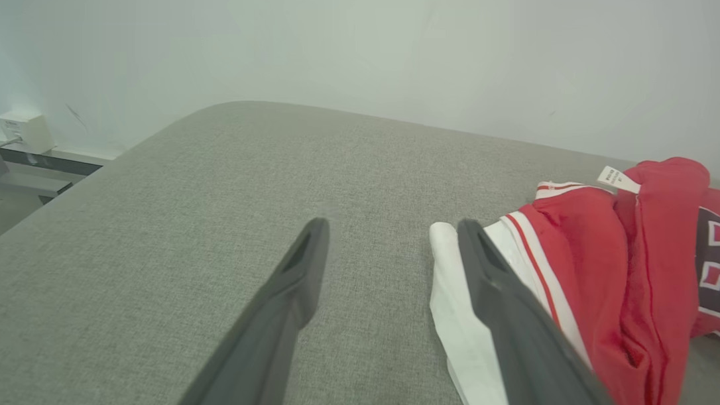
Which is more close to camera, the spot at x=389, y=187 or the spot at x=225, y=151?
spot at x=389, y=187
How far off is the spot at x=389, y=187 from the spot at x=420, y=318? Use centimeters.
13.6
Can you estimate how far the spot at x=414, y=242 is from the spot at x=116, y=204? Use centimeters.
24.9
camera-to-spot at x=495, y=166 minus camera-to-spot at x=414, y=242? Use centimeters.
10.9
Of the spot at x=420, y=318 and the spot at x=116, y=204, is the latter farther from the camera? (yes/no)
Yes
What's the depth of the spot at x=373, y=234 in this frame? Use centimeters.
25.1
